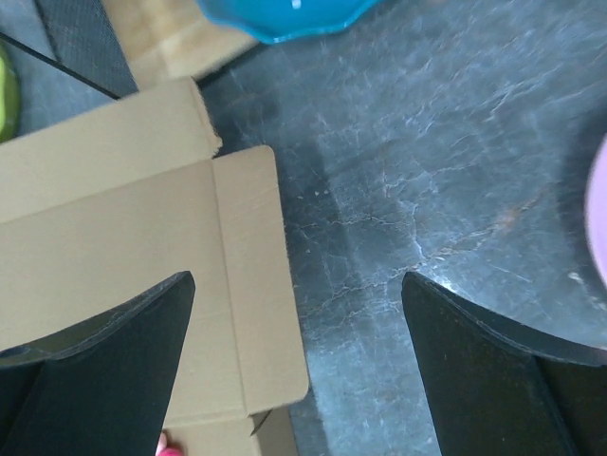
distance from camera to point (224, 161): 26.4cm
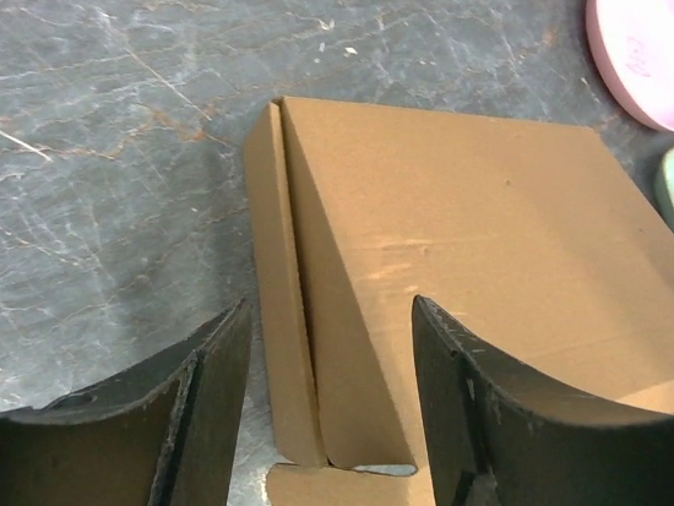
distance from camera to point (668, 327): 25.9cm
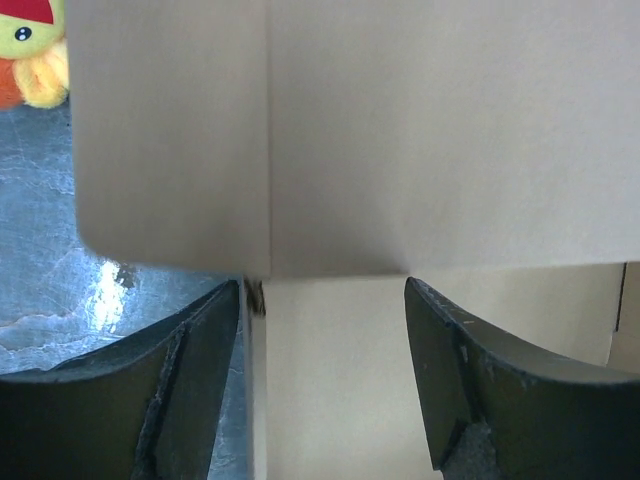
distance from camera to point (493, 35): 14.2cm
